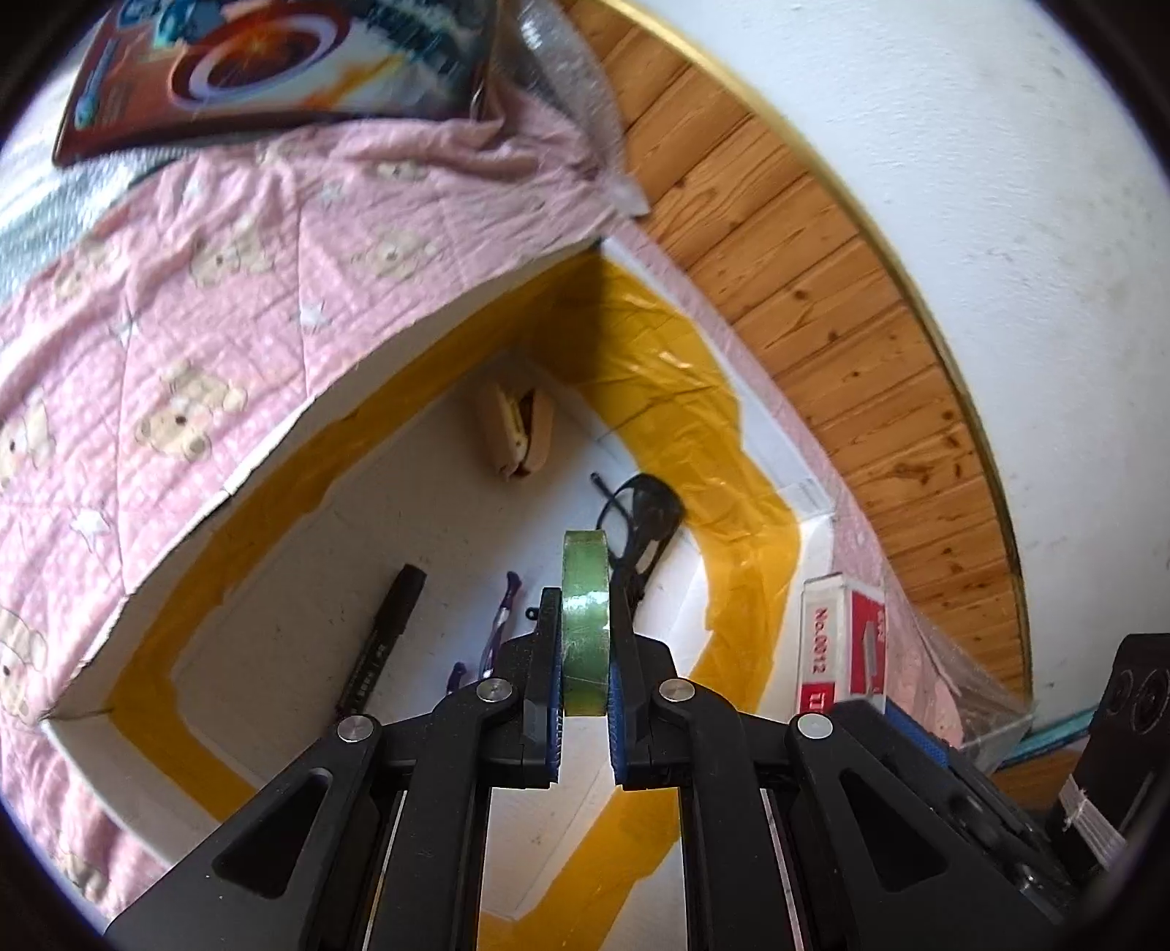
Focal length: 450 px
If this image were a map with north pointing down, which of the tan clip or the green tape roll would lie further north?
the green tape roll

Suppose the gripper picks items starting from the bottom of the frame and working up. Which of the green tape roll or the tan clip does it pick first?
the green tape roll

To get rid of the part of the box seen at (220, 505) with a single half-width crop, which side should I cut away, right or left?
left

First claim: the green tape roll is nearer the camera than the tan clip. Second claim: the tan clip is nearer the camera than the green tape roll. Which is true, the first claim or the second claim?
the first claim

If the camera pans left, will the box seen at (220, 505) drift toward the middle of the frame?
yes

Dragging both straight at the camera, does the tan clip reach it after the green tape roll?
yes

